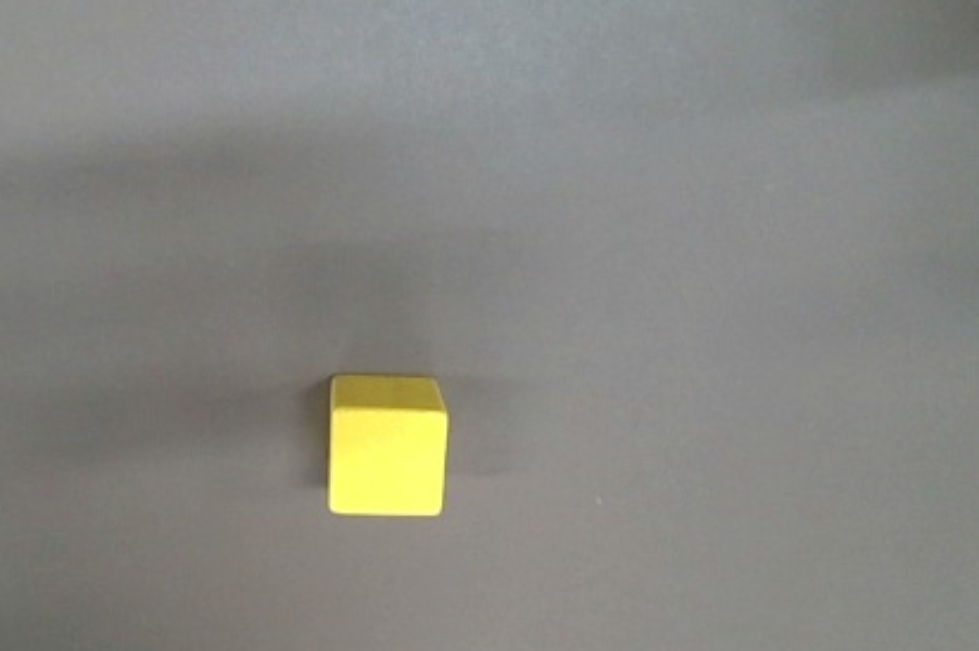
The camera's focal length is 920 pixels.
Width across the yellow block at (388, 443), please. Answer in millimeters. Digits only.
48

